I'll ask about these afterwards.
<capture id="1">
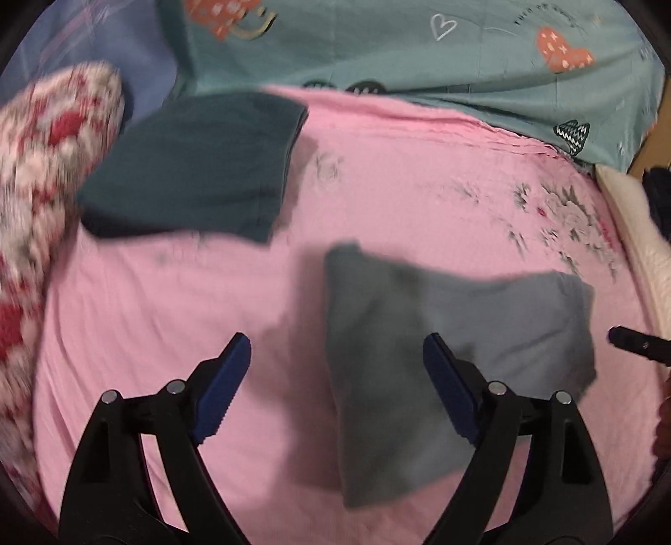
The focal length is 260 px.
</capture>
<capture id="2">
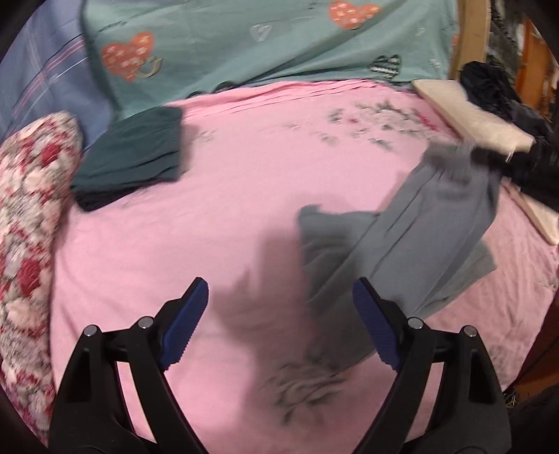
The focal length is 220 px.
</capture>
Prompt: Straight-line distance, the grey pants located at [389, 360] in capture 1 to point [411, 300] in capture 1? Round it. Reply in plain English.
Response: Estimated: 0.05 m.

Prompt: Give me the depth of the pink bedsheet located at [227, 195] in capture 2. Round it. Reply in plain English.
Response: I'd say 0.30 m.

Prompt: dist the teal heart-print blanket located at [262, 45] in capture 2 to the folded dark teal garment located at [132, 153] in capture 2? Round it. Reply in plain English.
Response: Roughly 0.40 m.

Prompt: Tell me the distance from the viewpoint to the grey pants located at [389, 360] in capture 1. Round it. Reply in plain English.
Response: That's 0.15 m.

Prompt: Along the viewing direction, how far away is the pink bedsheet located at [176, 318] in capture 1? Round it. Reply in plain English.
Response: I'd say 0.18 m.

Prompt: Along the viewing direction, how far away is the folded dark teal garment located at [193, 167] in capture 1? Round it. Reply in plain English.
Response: Looks like 0.17 m.

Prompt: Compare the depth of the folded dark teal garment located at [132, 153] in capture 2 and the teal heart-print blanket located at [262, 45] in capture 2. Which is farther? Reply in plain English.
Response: The teal heart-print blanket is further.

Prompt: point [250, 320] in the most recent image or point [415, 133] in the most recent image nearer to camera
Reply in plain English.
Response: Point [250, 320] in the most recent image sits closer.

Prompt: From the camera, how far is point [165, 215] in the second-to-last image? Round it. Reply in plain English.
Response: Estimated at 0.17 m.

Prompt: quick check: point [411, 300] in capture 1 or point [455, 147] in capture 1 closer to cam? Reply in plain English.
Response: Pretty sure it's point [411, 300] in capture 1.

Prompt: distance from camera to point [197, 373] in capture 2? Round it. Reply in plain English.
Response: That's 0.16 m.

